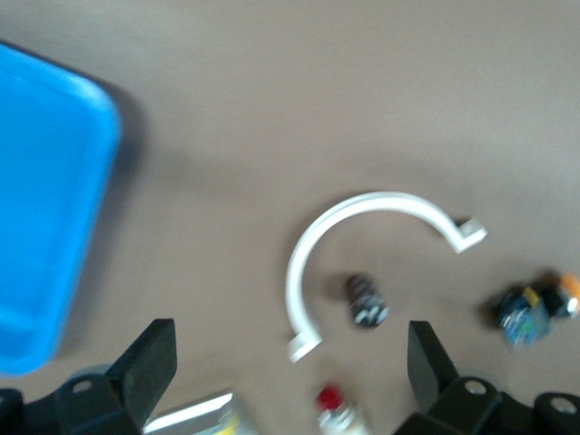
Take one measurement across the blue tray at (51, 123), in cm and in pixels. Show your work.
True size ≈ 23.6 cm
Opposite edges: (52, 65), (52, 354)
Size in pixels = 354 - 65 = 289 px
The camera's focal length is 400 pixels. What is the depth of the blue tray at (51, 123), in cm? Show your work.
Depth = focal length × true size / size in pixels = 400 × 23.6 / 289 = 32.7 cm
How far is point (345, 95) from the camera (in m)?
0.325
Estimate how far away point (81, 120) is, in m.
0.320
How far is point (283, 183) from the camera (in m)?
0.340
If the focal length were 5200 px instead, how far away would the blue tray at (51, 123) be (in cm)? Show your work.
Depth = focal length × true size / size in pixels = 5200 × 23.6 / 289 = 424.6 cm
